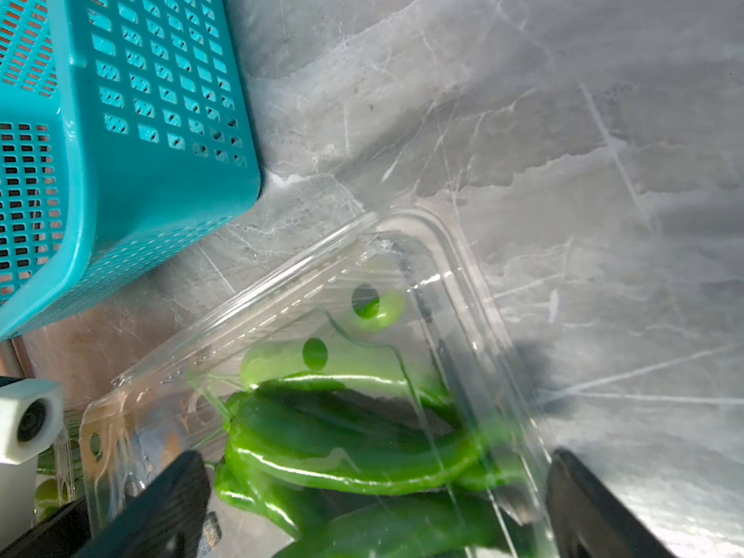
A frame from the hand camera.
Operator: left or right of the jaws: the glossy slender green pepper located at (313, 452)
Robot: Left
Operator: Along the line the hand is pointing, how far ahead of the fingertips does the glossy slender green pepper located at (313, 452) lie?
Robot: 0.047 m
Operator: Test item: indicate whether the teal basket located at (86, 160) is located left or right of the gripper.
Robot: Left
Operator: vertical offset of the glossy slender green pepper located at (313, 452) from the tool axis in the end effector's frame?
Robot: Down 0.054 m
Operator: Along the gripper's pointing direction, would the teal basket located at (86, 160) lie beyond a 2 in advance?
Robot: Yes
